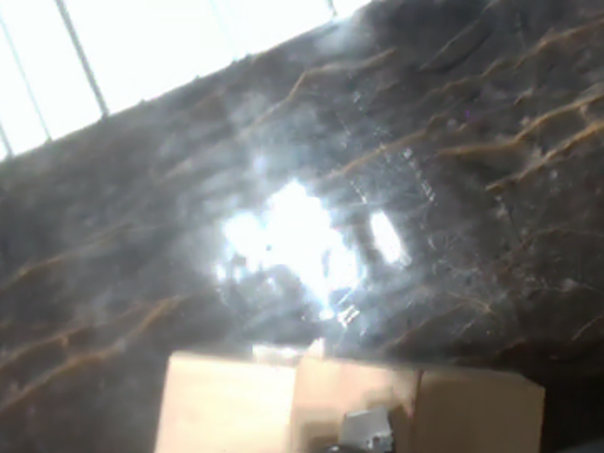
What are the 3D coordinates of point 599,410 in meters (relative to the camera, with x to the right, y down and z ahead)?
(0.135, 0.084, 0.332)

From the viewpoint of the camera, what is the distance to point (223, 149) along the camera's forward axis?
355 millimetres

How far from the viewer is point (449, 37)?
0.353 meters

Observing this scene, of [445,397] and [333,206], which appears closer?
[445,397]

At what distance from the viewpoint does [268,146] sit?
0.354 meters

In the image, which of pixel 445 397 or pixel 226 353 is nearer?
pixel 445 397

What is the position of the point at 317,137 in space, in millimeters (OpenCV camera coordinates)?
(7, -41, 353)

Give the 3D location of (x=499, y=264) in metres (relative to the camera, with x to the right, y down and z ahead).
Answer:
(0.091, 0.018, 0.341)

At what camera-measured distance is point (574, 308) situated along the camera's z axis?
0.337m

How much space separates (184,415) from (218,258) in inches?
3.16

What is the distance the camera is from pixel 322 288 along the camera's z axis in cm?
34.6

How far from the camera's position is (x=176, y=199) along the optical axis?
1.162ft

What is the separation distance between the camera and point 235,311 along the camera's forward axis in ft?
1.140

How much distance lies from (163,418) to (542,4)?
9.87 inches

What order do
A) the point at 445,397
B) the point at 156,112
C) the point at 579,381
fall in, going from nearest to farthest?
the point at 445,397 → the point at 579,381 → the point at 156,112

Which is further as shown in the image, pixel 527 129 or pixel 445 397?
pixel 527 129

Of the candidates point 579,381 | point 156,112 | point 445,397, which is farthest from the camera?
point 156,112

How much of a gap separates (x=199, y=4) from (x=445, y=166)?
0.452 ft

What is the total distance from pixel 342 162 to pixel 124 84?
0.351 feet

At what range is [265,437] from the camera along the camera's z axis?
294mm

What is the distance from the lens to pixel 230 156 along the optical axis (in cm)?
35.5

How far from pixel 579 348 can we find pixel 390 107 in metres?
0.141

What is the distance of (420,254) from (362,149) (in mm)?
56
